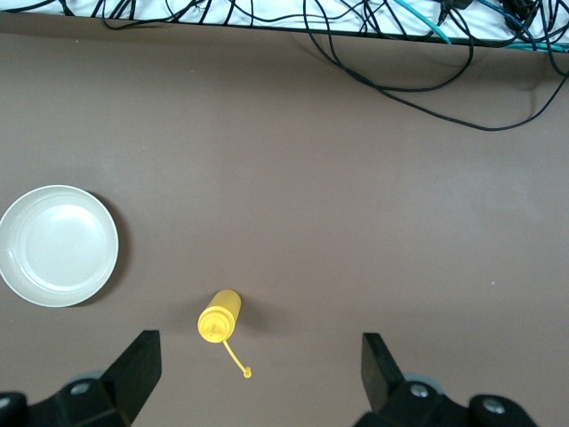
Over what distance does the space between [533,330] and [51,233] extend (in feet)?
2.79

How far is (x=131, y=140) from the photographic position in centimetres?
59.0

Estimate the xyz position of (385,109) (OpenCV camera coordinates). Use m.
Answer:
(0.173, -0.185, 0.604)

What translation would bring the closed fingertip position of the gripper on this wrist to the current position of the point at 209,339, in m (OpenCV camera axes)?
(-0.089, 0.100, 0.276)

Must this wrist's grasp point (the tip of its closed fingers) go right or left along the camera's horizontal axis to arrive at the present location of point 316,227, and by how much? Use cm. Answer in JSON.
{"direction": "right", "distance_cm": 6.2}

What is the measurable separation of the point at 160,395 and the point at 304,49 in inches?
25.48

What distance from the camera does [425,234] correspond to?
0.60 metres

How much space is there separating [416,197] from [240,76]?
37.4 cm

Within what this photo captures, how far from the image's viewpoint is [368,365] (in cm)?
13.5

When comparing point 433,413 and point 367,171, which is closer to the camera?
point 433,413

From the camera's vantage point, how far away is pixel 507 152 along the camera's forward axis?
0.61 m

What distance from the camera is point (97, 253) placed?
1.894 ft

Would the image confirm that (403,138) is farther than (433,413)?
Yes

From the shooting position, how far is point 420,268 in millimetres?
596

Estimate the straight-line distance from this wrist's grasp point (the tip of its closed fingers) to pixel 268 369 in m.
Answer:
0.47

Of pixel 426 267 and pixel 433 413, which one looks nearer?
pixel 433 413

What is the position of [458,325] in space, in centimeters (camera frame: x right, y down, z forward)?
(29.8, 19.2, 59.5)

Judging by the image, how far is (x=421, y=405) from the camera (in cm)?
9.7

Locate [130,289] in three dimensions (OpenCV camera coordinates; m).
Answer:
(-0.267, 0.127, 0.582)

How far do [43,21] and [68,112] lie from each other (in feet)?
0.54

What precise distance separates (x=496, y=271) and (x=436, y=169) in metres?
0.21

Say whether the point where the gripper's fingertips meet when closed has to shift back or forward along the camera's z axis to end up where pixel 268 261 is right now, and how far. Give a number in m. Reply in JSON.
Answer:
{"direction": "forward", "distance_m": 0.426}

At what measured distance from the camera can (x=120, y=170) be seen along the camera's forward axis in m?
0.59

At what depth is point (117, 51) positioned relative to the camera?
1.952 feet

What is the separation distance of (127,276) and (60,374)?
199 millimetres
